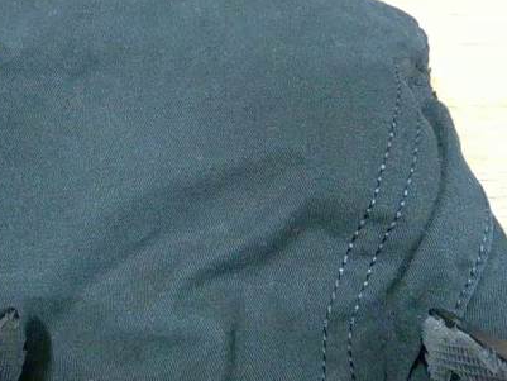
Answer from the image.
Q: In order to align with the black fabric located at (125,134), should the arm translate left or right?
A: Going by the photo, left.
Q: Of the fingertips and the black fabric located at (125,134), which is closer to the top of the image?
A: The black fabric located at (125,134) is nearer the top of the image than the fingertips.
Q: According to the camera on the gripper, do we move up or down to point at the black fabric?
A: It's up.
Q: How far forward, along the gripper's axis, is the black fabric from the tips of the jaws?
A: About 5.5 centimetres, forward only.
